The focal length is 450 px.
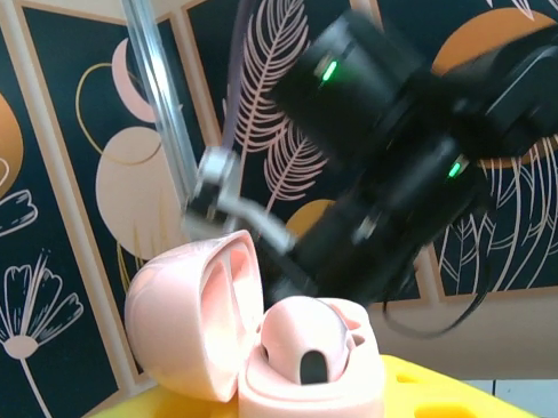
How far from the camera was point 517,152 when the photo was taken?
0.224 metres

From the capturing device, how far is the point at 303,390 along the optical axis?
2.30 inches

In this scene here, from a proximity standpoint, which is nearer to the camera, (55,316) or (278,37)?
(55,316)

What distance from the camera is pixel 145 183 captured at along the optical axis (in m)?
0.862

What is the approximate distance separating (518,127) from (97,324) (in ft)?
2.232

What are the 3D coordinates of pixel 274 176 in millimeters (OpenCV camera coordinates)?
(-6, -61, 852)

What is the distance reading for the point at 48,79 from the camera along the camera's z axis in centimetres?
72.8

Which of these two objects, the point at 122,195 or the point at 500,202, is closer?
the point at 500,202

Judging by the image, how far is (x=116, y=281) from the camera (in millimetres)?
765

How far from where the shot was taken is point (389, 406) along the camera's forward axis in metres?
0.068

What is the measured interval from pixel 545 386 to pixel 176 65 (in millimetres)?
835

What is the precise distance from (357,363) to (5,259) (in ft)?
2.215

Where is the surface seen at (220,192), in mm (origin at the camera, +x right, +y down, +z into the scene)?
(-34, -10, 265)

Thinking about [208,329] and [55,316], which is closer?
[208,329]

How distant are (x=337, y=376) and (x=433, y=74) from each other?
208 mm

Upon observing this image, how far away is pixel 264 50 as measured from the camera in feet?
2.643

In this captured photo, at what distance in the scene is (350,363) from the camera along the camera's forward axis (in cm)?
6.5

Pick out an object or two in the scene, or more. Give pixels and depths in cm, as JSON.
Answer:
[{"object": "pink charging case", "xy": [313, 404], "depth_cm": 5.6}]
